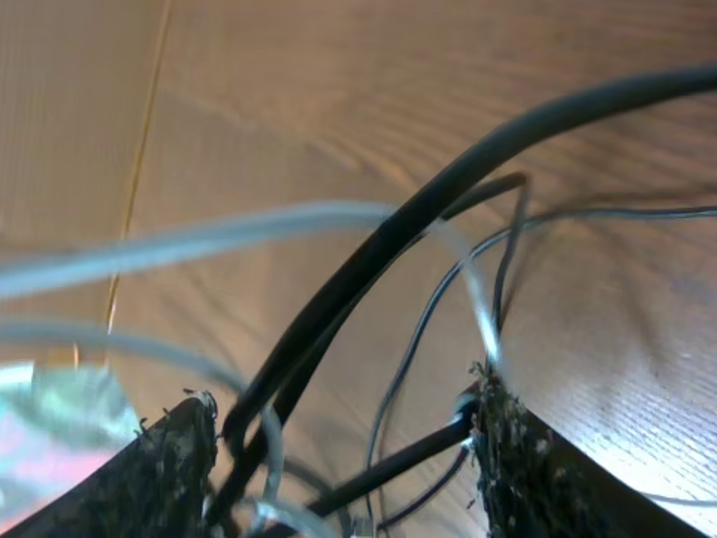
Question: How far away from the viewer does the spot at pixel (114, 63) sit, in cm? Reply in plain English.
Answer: Relative to the camera, the spot at pixel (114, 63) sits at a depth of 63.4cm.

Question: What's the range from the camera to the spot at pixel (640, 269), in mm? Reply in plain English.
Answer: From where the picture was taken, the spot at pixel (640, 269) is about 246mm away.

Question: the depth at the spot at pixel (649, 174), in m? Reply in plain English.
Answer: From where the picture was taken, the spot at pixel (649, 174) is about 0.244m away.

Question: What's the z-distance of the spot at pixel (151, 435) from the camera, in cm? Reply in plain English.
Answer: Along the camera's viewing axis, the spot at pixel (151, 435) is 7.5cm out.

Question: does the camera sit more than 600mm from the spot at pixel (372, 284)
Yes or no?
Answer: no

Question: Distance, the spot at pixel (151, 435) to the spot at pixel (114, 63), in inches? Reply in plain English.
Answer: A string stretched from the spot at pixel (151, 435) to the spot at pixel (114, 63) would measure 27.7in.

